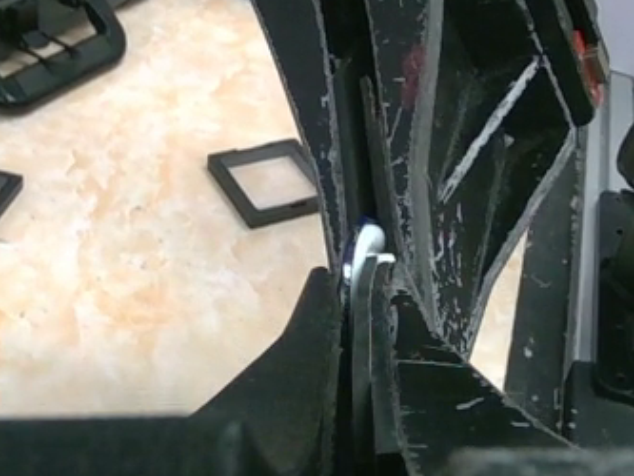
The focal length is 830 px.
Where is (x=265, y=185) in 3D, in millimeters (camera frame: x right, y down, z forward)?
(-35, -37, 570)

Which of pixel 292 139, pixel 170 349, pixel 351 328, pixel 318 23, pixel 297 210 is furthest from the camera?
pixel 292 139

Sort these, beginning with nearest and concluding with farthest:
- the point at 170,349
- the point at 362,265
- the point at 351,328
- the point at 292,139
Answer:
the point at 351,328, the point at 362,265, the point at 170,349, the point at 292,139

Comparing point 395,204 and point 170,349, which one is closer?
point 395,204

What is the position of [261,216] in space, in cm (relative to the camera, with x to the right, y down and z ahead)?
(-3.5, -1.5, 53.9)

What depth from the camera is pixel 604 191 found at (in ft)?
2.065

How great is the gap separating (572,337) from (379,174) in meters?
0.383

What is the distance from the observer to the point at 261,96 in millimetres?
652

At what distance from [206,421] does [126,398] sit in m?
0.408

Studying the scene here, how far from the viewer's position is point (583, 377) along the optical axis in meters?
0.480

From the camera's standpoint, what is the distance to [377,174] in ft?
0.529

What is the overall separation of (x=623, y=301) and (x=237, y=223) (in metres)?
0.253

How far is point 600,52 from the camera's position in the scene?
0.638 ft

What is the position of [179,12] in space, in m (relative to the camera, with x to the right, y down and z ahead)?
(-0.122, -0.202, 0.729)

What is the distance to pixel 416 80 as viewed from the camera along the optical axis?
0.513ft

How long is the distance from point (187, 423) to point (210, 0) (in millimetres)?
760

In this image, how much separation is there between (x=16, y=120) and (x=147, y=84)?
0.343 ft

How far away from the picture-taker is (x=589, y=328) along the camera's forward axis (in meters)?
0.511

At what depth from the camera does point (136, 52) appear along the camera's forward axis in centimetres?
66.9

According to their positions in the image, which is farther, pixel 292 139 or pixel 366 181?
pixel 292 139

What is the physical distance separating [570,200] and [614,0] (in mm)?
242

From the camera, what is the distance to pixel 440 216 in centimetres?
16.5

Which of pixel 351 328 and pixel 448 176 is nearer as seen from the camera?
pixel 351 328
